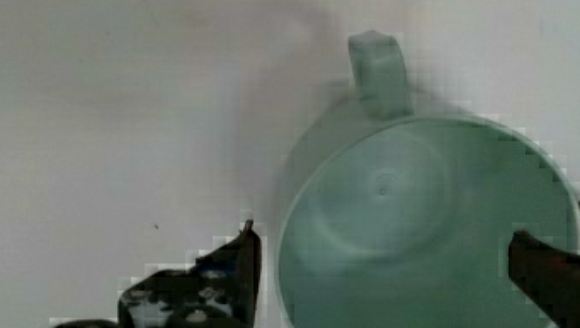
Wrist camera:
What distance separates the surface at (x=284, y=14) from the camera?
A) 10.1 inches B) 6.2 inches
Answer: A) 10.1 inches
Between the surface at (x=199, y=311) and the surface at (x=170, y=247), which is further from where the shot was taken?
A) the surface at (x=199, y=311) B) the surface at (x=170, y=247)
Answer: B) the surface at (x=170, y=247)
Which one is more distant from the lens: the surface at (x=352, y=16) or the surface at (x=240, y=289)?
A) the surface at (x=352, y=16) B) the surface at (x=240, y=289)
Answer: A) the surface at (x=352, y=16)
